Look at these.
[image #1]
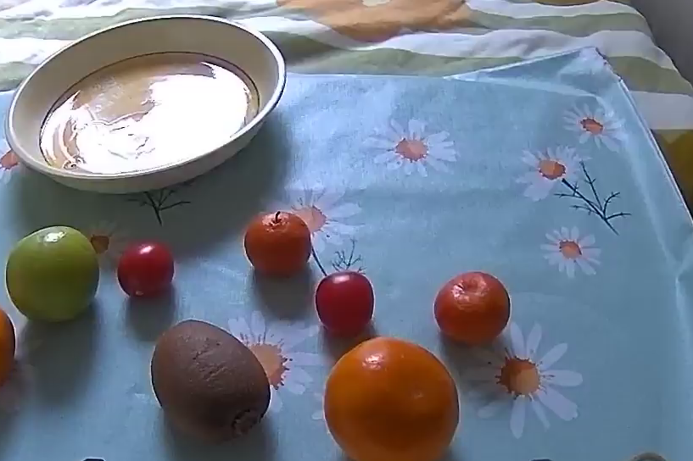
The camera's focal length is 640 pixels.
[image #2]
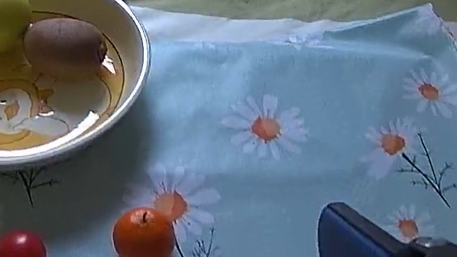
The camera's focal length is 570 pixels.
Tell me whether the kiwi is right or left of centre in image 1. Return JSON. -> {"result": "left"}
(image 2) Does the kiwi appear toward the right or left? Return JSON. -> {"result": "left"}
